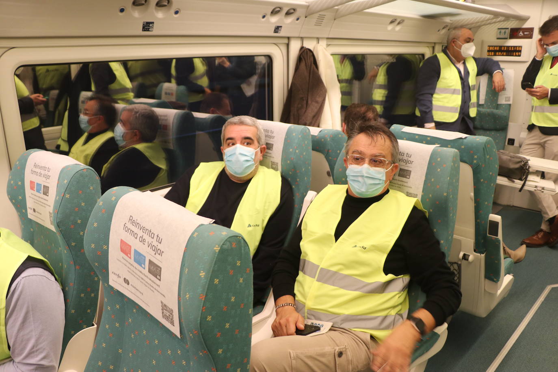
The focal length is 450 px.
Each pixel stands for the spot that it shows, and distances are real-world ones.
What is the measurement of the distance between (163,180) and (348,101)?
2267 millimetres

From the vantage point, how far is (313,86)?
3.71 m

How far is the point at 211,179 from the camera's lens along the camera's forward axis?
2.65 m

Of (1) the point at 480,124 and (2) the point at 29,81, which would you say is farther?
(1) the point at 480,124

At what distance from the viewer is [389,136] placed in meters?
2.10

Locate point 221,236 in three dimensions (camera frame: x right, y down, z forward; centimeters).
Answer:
(-12, 11, 98)

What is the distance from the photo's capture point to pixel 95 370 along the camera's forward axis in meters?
1.38

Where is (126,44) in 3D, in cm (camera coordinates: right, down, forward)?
(-89, -83, 262)

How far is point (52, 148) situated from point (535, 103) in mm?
4285

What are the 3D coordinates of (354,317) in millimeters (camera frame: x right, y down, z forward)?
(313, 546, 1871)

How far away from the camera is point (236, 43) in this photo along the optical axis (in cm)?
326

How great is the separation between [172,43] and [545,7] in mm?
4085

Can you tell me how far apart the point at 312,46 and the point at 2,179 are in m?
2.54

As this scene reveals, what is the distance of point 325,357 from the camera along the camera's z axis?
5.67 feet

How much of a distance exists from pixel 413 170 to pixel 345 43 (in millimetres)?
2364

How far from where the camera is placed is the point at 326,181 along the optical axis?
2.91 m

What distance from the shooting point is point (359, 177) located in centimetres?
206

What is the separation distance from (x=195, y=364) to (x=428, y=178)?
142cm

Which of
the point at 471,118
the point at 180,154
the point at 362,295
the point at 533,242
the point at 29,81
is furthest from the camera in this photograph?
the point at 471,118

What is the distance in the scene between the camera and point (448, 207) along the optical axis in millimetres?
1996

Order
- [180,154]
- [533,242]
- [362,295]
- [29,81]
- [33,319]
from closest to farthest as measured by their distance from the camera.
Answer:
[33,319] < [362,295] < [29,81] < [180,154] < [533,242]

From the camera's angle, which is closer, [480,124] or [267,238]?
[267,238]

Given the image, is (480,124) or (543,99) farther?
(480,124)
